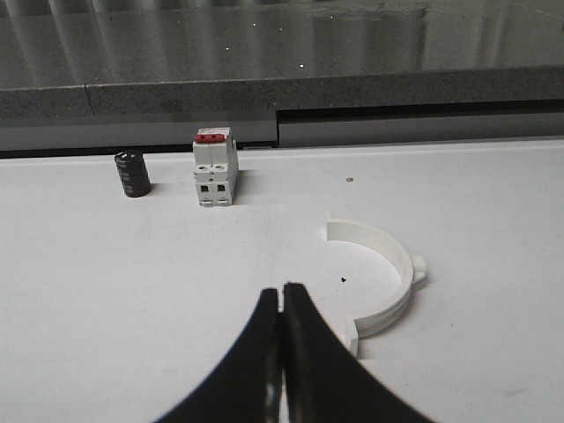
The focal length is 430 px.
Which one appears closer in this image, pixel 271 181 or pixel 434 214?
pixel 434 214

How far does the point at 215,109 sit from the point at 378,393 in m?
0.496

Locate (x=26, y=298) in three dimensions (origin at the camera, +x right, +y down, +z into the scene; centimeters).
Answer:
(-20.9, 8.0, 36.3)

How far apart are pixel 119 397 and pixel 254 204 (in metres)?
0.234

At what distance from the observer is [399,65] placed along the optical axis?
0.524 meters

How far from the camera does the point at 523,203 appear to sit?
1.444 ft

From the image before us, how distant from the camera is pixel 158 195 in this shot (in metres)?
0.493

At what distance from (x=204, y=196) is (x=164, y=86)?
0.156 metres

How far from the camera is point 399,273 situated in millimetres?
360

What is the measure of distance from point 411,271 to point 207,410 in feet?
0.970

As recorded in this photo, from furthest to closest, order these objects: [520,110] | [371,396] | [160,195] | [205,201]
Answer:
[520,110], [160,195], [205,201], [371,396]

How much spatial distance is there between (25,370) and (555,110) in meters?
0.621

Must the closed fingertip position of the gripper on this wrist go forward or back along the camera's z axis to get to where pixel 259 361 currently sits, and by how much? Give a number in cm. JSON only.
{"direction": "back", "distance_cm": 3.9}

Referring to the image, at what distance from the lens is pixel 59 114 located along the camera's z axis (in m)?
0.543

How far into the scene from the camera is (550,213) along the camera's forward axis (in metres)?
0.422

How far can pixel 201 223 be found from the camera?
44.1 cm

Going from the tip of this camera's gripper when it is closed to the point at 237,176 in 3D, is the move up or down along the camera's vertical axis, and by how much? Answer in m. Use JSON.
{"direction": "up", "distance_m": 0.061}

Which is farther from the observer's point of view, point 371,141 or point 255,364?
point 371,141

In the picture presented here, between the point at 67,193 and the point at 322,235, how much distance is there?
303 mm

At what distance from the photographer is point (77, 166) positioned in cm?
56.1

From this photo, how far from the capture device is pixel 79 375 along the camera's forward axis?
0.972 ft

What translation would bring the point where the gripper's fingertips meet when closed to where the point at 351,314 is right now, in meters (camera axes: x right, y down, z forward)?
(0.047, 0.046, 0.185)

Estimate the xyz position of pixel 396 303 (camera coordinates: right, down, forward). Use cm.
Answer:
(8.3, 7.2, 30.8)

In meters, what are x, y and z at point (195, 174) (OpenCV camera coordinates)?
(-0.086, -0.028, 0.445)

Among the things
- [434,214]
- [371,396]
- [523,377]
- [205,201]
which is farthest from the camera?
[205,201]

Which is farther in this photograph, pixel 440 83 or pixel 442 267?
pixel 440 83

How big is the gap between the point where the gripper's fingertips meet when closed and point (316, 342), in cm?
3.3
